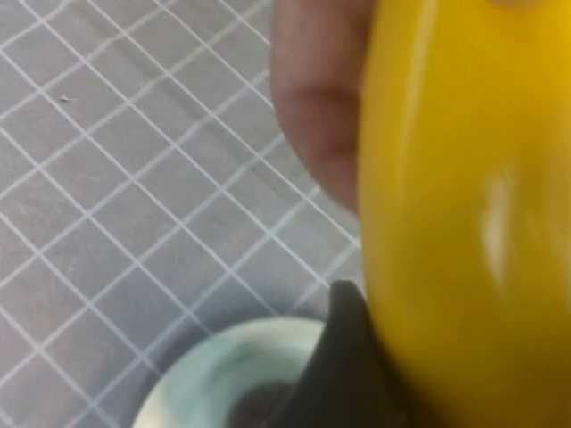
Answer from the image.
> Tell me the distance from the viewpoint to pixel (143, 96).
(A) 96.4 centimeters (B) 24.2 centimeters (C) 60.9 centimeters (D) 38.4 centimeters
D
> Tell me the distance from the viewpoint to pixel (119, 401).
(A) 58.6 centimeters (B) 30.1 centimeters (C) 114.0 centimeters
B
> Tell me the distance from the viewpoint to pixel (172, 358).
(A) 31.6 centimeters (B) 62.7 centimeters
A
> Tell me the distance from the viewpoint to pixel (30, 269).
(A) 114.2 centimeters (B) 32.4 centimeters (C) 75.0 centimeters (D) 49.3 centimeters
B
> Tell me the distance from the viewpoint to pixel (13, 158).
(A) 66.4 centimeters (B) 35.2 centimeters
B
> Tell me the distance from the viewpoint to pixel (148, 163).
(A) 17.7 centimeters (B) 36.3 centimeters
B
